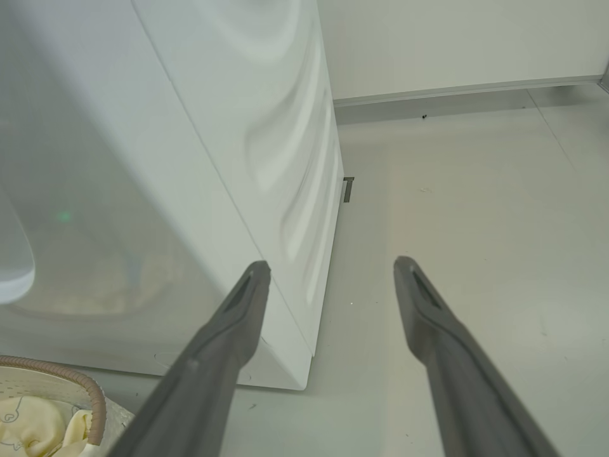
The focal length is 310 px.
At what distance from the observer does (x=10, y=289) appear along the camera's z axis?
0.303 m

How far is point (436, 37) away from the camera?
601mm

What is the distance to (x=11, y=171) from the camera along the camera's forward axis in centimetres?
15.3

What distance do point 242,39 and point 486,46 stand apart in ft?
1.967

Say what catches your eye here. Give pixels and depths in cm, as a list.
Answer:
- washing machine (214, 126): 19.7 cm

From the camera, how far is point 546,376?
337 millimetres

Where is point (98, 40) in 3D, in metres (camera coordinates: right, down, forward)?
(-0.078, -0.071, 0.123)

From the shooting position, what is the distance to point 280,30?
0.990 feet

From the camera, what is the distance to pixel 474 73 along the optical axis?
638 millimetres

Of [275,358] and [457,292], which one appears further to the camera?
[457,292]

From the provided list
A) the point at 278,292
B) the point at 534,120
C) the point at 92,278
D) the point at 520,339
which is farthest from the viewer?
the point at 534,120

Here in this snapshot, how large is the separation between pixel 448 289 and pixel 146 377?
1.433ft

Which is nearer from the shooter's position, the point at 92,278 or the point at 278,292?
the point at 92,278

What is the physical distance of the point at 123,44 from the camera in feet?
0.438

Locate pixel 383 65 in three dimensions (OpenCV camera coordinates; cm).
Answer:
(16.9, -35.0, 65.5)

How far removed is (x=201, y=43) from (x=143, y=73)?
55mm

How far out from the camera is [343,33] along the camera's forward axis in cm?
62.2

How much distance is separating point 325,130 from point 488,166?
1.148 ft
